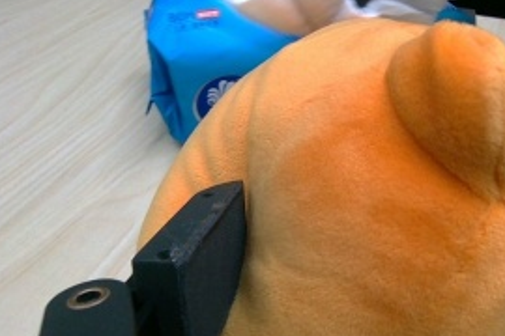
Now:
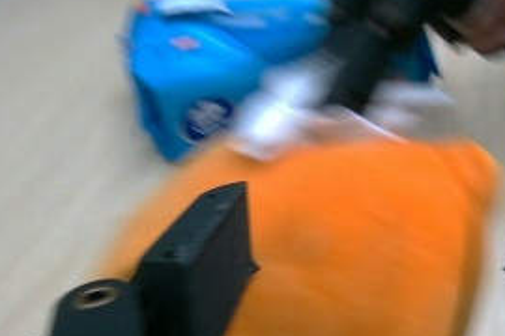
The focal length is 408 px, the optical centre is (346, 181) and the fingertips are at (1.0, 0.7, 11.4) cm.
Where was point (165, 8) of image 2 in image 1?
out of view
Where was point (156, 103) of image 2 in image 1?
[171, 76]
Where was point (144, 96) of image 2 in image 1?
[161, 68]
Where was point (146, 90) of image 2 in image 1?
[162, 61]
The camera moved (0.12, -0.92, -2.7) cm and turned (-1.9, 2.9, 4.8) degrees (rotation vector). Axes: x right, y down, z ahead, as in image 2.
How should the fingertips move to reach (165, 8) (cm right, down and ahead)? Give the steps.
Match in image 1: out of view, so can't triangulate
Estimated depth ≈ 24.5 cm
Right of the camera ≈ -11.0 cm
Down from the camera ≈ -10.5 cm
Offset = (right, down, depth) − fingertips = (-11.0, -10.5, 24.5) − (1.0, 0.7, 11.4) = (-12.0, -11.2, 13.1) cm
Would closing now pinch that exact spot? no
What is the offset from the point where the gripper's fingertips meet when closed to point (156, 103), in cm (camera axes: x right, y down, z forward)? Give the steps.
Match in image 1: (171, 76)
Lens distortion: small
Corrected for the turn = (171, 76) rotated by (1.9, -2.9, -4.8) degrees = (135, 75)
Parallax in y = 75 − 103 = -28 px
Pixels from centre = 75 − 181 = -106 px
Depth = (focal length × move down − pixels from centre × move ahead) ÷ parallax = (408 × (-0.92) − (-106) × (-2.7)) ÷ (-28) = (-375.36 − 286.2) ÷ (-28) = -661.56 ÷ (-28) = 23.6 cm
Right of the camera = (x − centre x) × depth ÷ focal length = (156 − 346) × 23.6 ÷ 408 = -11.0 cm
Down from the camera = (y − centre y) × depth ÷ focal length = (103 − 181) × 23.6 ÷ 408 = -4.5 cm
Offset = (right, down, depth) − fingertips = (-11.0, -4.5, 23.6) − (1.0, 0.7, 11.4) = (-12.0, -5.2, 12.2) cm
Would closing now pinch that exact spot? no
